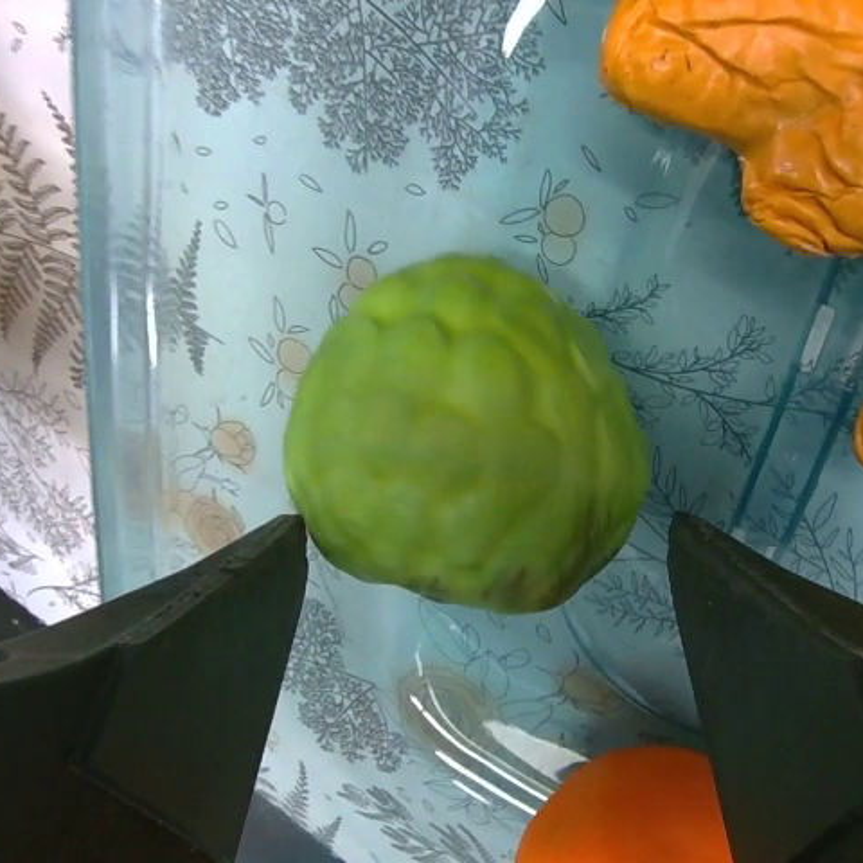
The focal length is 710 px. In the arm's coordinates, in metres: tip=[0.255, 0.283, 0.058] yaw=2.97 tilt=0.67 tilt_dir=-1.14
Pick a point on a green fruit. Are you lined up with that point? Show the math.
Green fruit: pixel (466, 450)
Spot straight below the gripper: (486, 530)
Gap right in the image ≈ 0.001 m
Gap up in the image ≈ 0.022 m
Image right, in the arm's axes = (cos(yaw), sin(yaw)) = (cos(2.97), sin(2.97)) = (-0.985, 0.171)
Image up, in the arm's axes = (-sin(yaw), cos(yaw)) = (-0.171, -0.985)
Move = gap right × image right + gap up × image up = 0.001 × (-0.985, 0.171) + 0.022 × (-0.171, -0.985) = (-0.005, -0.021) m
New position = tip + move = (0.255, 0.283) + (-0.005, -0.021) = (0.250, 0.262) m
Distance to move = √((-0.005)² + (-0.021)²) = 0.022 m
Lined up (within 0.02 m)? 0.022 ≥ 0.02, so no
